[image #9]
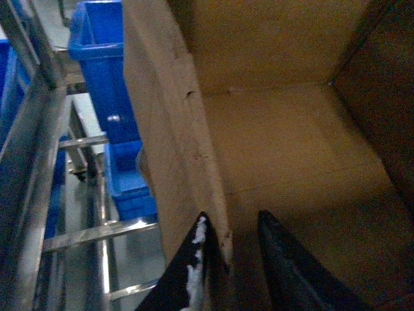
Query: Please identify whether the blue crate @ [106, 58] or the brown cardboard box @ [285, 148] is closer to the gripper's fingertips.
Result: brown cardboard box
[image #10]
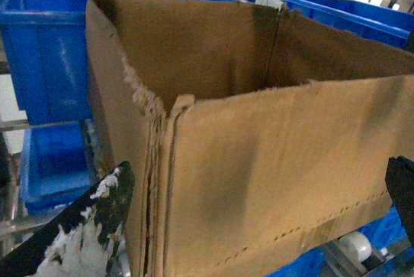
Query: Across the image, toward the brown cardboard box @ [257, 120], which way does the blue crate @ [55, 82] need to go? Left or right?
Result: right
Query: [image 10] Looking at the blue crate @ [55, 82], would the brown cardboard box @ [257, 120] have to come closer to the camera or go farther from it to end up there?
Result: farther
